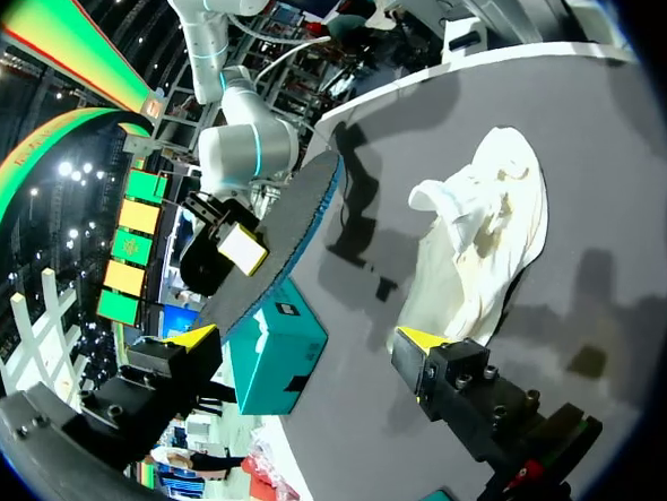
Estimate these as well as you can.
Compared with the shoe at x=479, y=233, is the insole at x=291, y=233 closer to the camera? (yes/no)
Yes.
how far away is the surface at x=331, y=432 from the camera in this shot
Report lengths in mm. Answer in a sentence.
The surface at x=331, y=432 is at a depth of 395 millimeters.
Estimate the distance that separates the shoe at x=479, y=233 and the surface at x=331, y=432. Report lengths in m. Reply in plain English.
Straight-line distance, the shoe at x=479, y=233 to the surface at x=331, y=432: 0.467 meters.
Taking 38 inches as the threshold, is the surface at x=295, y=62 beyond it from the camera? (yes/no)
Yes.
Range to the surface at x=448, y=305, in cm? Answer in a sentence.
Looking through the camera, the surface at x=448, y=305 is about 20.4 centimeters away.
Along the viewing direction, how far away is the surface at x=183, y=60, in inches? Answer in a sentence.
The camera is separated from the surface at x=183, y=60 by 128.2 inches.
